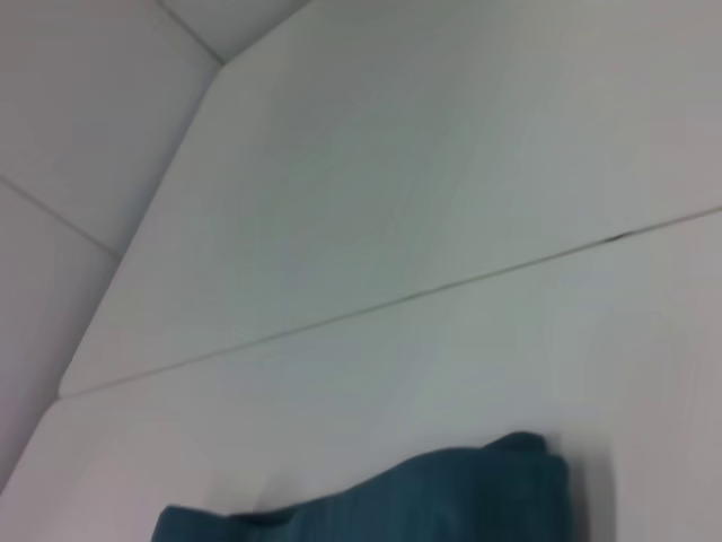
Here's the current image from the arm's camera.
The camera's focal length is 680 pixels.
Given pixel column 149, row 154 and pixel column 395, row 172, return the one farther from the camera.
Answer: Pixel column 149, row 154.
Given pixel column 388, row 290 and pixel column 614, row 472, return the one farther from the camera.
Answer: Pixel column 388, row 290.
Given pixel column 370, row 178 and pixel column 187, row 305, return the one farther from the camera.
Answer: Pixel column 187, row 305.
